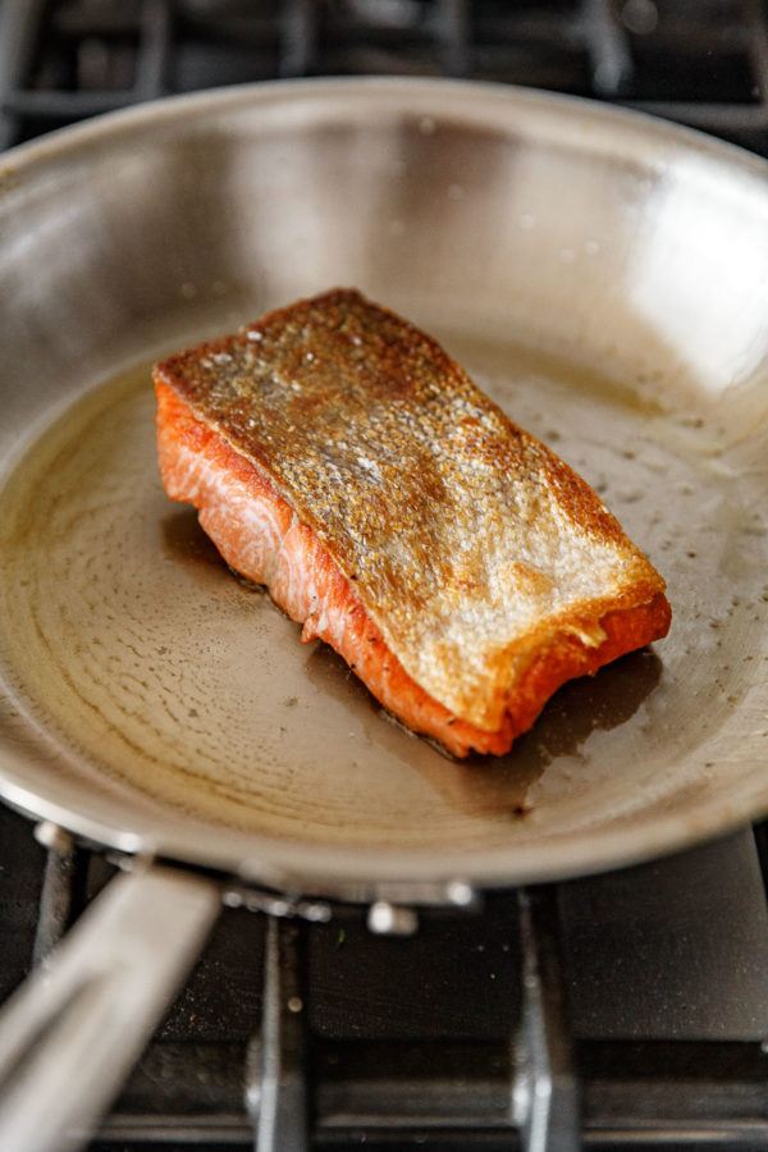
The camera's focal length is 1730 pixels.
Question: What's the actual width across the salmon fillet at (403, 516)? I need it in inches.
Answer: 2.6

Question: How far is the salmon fillet at (403, 516) from where the picture was taken? I need it in inches.
Answer: 15.0

